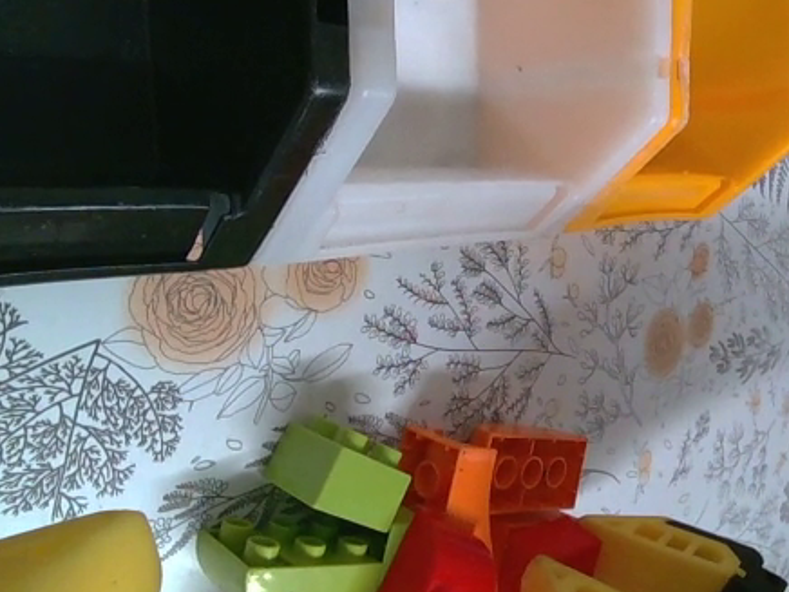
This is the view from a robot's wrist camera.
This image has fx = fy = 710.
To spot the black bin at [87, 234] near the end of an edge-to-edge sweep of the photo, should the sweep begin at the right or left edge? Return JSON.
=> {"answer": "right"}
If you pull the black bin at [87, 234] toward the centre of the photo, on which side of it are you, right or left? Return JSON.
=> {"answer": "right"}
